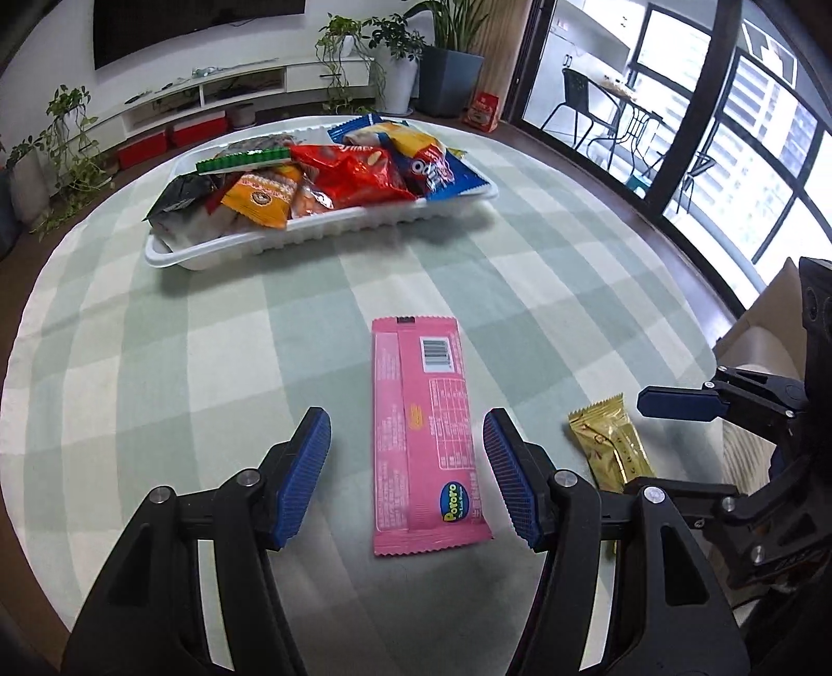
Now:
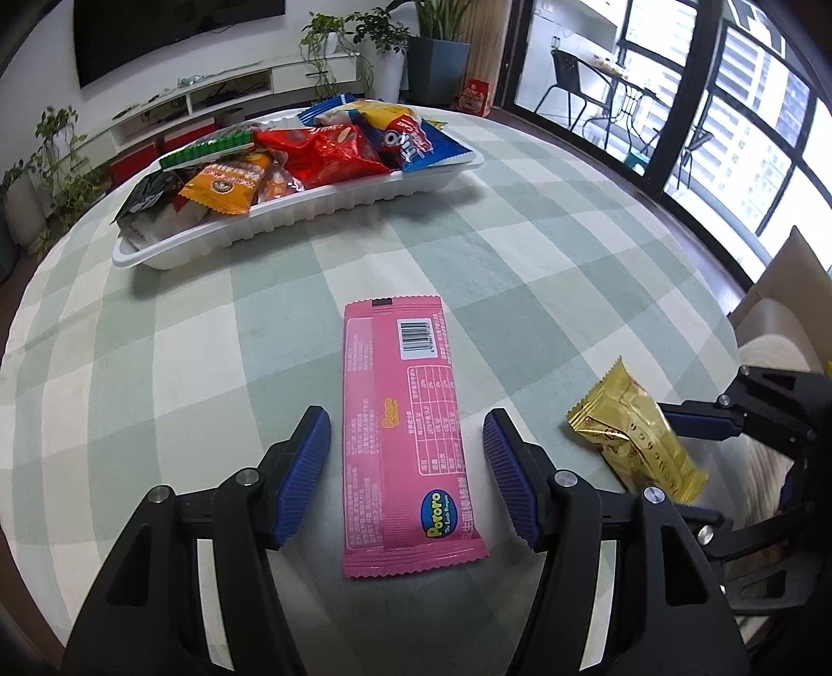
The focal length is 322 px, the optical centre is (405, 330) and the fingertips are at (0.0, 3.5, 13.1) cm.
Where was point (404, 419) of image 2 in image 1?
[427, 422]
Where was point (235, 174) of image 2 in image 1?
[272, 187]
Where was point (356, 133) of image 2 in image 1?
[387, 159]
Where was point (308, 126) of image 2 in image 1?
[338, 143]
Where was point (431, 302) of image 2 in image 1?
[448, 323]
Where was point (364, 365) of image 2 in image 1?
[392, 375]
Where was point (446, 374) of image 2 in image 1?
[461, 386]
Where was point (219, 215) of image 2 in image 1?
[256, 226]
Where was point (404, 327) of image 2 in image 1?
[425, 344]
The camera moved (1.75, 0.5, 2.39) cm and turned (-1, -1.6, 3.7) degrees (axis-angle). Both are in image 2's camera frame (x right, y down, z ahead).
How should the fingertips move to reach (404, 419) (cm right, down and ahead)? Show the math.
In image 1: (427, 422)
Lens distortion: small
Without the rotation = (427, 422) rotated by (1, 1.6, -3.7) degrees = (442, 414)
Disparity in x = 442 - 404 = 38 px
Pixels from centre = 442 - 405 = 37 px
Depth = (focal length * move right - pixels from centre * move ahead) / disparity = (322 * 1.75 - 37 * 2.39) / 38 = (563.5 - 88.43) / 38 = 475.07 / 38 = 12.5 cm
Right of the camera = (x - centre x) * depth / focal length = (404 - 405) * 12.5 / 322 = 0.0 cm
Down from the camera = (y - centre y) * depth / focal length = (419 - 330) * 12.5 / 322 = 3.5 cm
From the fingertips = (right, down, depth) - fingertips = (0.0, 3.5, 12.5) - (0.0, 3.5, 13.1) = (0.0, 0.0, -0.6) cm
Would closing now pinch that exact spot? yes
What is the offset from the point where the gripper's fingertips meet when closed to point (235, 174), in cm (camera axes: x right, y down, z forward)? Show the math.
In image 1: (272, 187)
Lens distortion: too large to triangulate
Depth by eye ≈ 17.0 cm
Right of the camera ≈ -11.1 cm
Down from the camera ≈ -10.1 cm
From the fingertips = (right, down, depth) - fingertips = (-11.1, -10.1, 17.0) - (0.0, 3.5, 13.1) = (-11.1, -13.6, 3.9) cm
Would closing now pinch that exact spot? no
